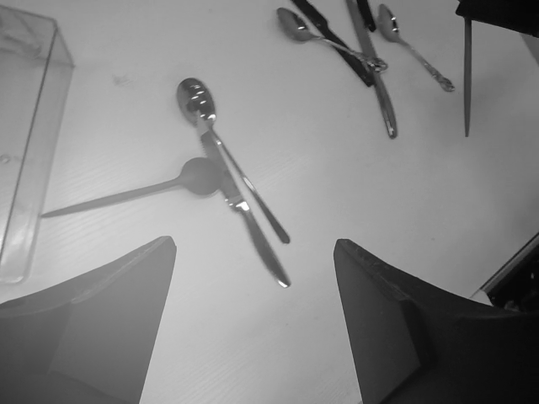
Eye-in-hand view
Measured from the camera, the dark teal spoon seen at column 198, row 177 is 0.34 m away.
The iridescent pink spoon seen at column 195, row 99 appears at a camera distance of 0.34 m.
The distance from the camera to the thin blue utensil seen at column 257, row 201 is 0.37 m.
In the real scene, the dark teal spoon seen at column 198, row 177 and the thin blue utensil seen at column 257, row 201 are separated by 0.07 m, point to point.
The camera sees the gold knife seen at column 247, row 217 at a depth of 0.36 m.
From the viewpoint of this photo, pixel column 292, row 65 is 0.41 m away.
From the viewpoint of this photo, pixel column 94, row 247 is 0.31 m away.
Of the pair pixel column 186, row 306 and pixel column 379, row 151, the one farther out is pixel column 379, row 151.
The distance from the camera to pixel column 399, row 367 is 0.08 m.
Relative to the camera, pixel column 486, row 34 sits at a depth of 0.52 m.
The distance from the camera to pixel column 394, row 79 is 0.45 m.
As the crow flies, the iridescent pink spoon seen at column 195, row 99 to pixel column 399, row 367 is 0.32 m.
